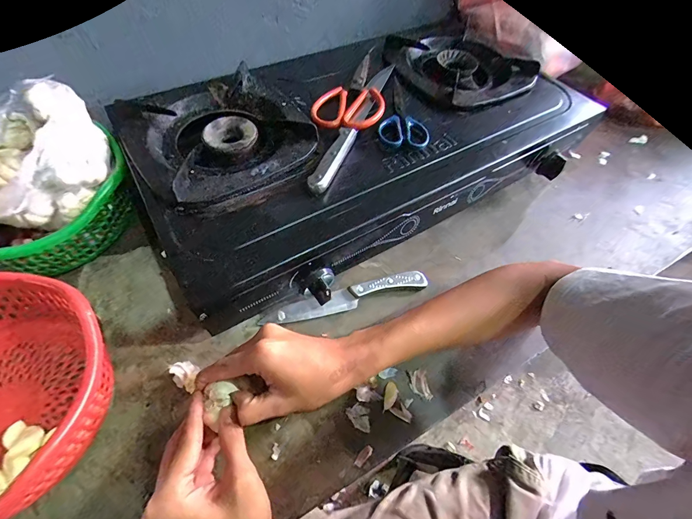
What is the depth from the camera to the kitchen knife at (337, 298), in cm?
39.9
